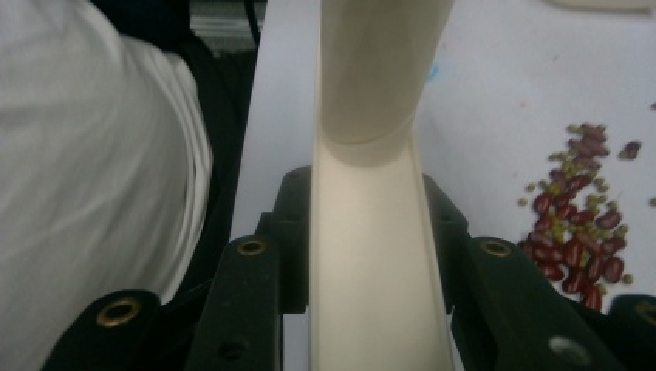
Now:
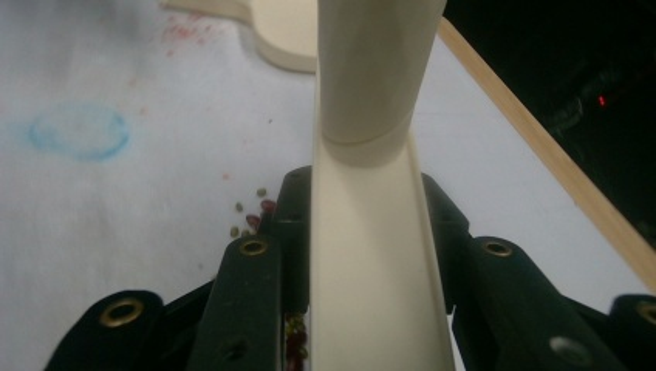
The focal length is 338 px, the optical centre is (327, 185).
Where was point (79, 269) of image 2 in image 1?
[427, 163]
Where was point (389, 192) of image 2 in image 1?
moved
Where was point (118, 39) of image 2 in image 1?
out of view
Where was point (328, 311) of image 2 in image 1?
moved
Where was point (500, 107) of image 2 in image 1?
out of view
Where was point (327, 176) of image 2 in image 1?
moved
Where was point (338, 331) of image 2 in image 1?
moved
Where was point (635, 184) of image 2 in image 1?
out of view
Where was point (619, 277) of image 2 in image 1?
out of view
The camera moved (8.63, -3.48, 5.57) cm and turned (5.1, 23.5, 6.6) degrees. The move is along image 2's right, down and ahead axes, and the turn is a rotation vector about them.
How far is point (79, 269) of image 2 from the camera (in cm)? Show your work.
In image 1: (427, 163)
Lens distortion: small
Corrected for the turn = (427, 163) rotated by (-5.1, -23.5, -6.6) degrees = (284, 191)
Shift in x = 284 - 79 = 205 px
Pixels from centre = 284 - 327 = -43 px
Depth = (focal length * move right - pixels from centre * move ahead) / shift = (338 * 8.63 - (-43) * 5.57) / 205 = (2916.94 - (-239.51)) / 205 = 3156.45 / 205 = 15.4 cm
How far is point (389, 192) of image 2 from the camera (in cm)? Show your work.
In image 1: it moved, so can't triangulate
Estimated depth ~ 8.6 cm
